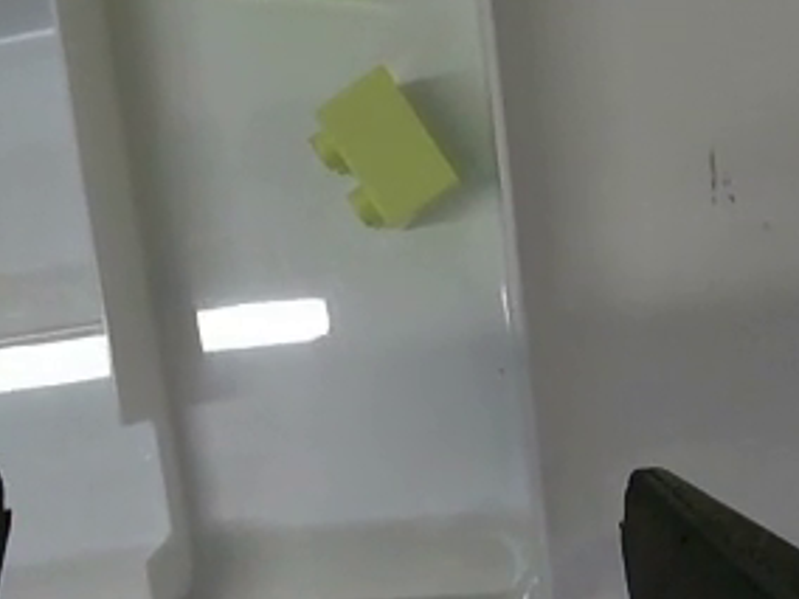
**Question:** how long the lime green brick at (372, 139) in real life
A) 2.2 in
B) 1.2 in
**Answer:** B

**Question:** Width of the lime green brick at (372, 139) please. Use inches.
**Answer:** 0.8 in

**Question:** Could you estimate how far the lime green brick at (372, 139) is from the camera?
A) 9.7 in
B) 20.6 in
C) 14.2 in
**Answer:** A

